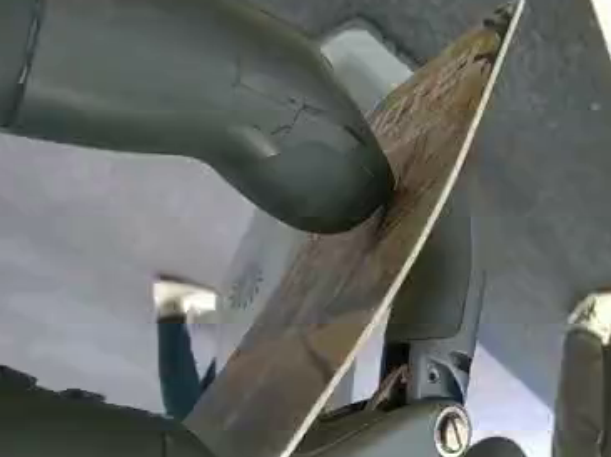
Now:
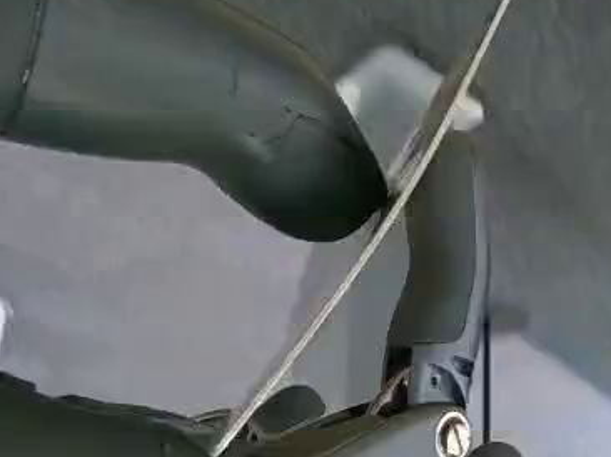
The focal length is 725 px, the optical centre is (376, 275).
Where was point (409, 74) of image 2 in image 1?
[375, 53]
